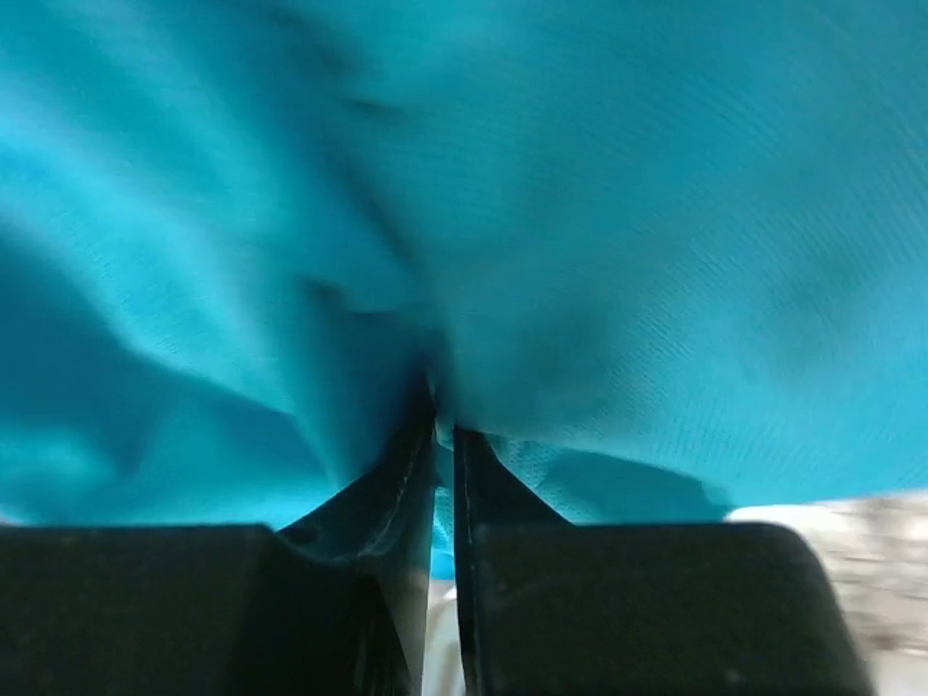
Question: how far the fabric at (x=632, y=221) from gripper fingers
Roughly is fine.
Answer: 8 cm

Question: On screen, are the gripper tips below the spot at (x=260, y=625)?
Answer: no

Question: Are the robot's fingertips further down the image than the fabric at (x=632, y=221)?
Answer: yes

